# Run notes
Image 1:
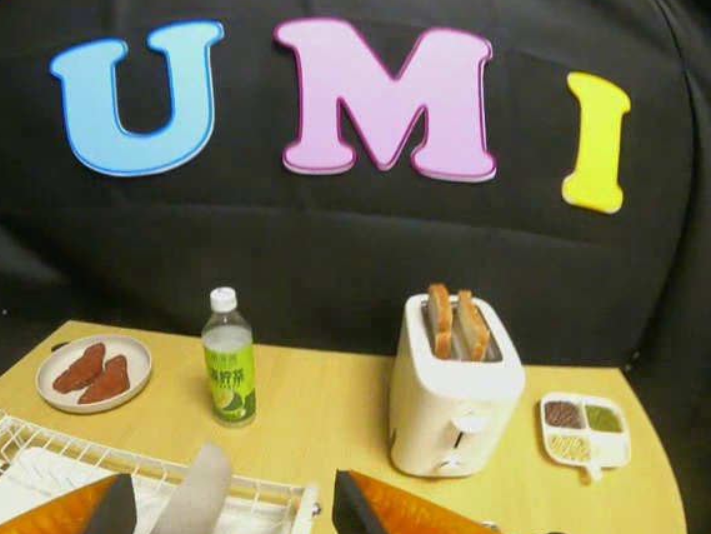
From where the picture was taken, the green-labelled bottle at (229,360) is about 0.440 meters away.
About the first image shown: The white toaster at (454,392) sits 0.375 meters from the camera.
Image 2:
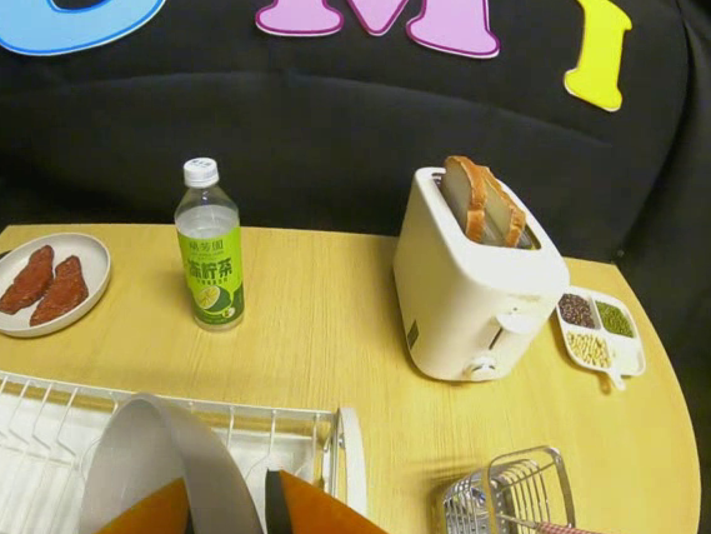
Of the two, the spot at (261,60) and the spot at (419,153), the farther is the spot at (419,153).
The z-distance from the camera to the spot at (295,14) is 0.443 meters.
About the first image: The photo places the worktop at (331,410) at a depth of 0.542 meters.
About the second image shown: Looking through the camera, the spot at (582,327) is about 0.518 meters away.
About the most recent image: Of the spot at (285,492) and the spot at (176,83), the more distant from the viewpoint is the spot at (176,83).
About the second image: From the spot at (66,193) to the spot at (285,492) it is 0.657 meters.
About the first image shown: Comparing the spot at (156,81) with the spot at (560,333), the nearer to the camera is the spot at (156,81).
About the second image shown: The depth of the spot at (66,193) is 0.540 meters.
